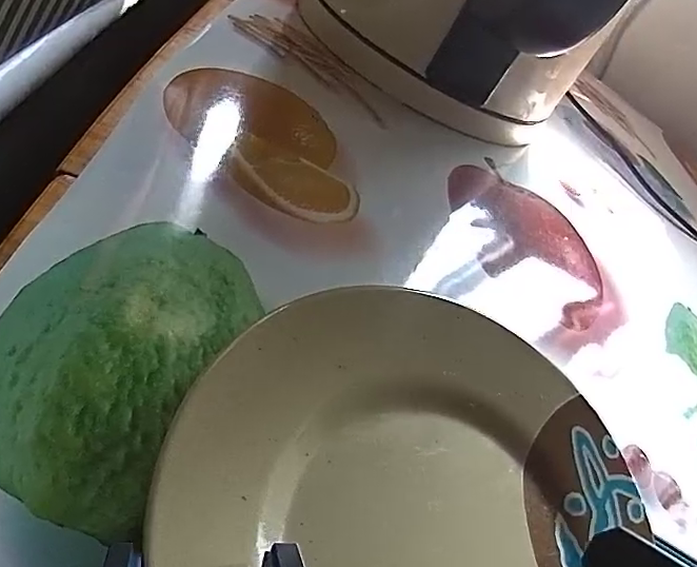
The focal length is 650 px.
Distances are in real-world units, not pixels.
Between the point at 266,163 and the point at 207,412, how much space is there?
110mm

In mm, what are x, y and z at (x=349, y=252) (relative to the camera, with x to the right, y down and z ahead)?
(0, -10, 205)

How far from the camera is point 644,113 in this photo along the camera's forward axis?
548 millimetres

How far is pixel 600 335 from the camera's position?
0.25 m

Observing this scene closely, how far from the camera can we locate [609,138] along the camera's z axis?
0.41m

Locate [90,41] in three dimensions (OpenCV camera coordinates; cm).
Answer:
(-10.5, -10.9, 25.3)

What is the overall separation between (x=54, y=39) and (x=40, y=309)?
0.449 feet

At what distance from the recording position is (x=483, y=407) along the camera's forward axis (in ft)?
0.55

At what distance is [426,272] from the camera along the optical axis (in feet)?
0.71

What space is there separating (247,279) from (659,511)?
16.9 cm

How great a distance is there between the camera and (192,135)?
0.677ft

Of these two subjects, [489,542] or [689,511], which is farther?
[689,511]

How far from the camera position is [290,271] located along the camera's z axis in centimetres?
18.8

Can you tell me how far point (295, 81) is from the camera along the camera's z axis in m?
0.26

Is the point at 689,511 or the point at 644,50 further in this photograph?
the point at 644,50

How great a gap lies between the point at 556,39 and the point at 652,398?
0.14m

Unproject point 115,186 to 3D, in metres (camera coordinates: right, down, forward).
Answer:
(-0.066, -0.030, 0.178)

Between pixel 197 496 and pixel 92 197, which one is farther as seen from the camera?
pixel 92 197

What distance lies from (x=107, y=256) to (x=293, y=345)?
56 millimetres

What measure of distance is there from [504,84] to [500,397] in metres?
0.17

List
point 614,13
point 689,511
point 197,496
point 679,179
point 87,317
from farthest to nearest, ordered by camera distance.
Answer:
point 679,179
point 689,511
point 614,13
point 87,317
point 197,496

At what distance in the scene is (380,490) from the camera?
0.14m

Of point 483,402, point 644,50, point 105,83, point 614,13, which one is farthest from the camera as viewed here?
point 644,50
